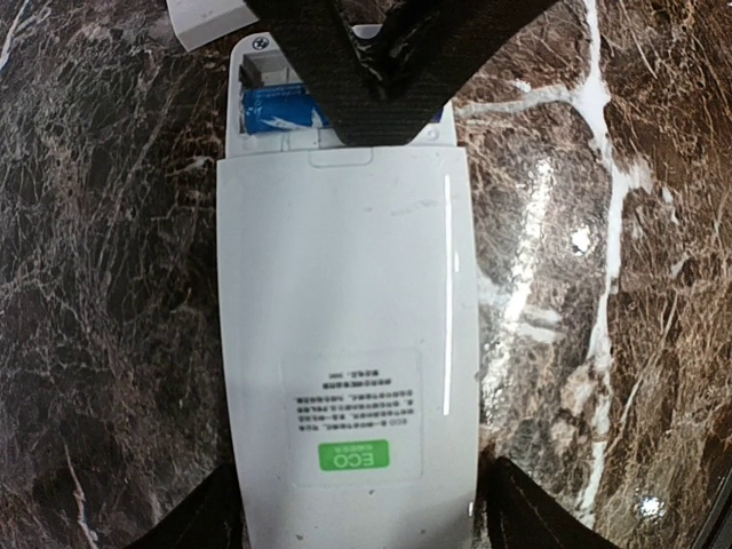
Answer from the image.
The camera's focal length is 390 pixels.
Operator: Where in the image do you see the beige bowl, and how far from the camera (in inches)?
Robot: I don't see the beige bowl anywhere in the frame.
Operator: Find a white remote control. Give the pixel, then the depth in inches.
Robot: (344, 344), 3.0 in
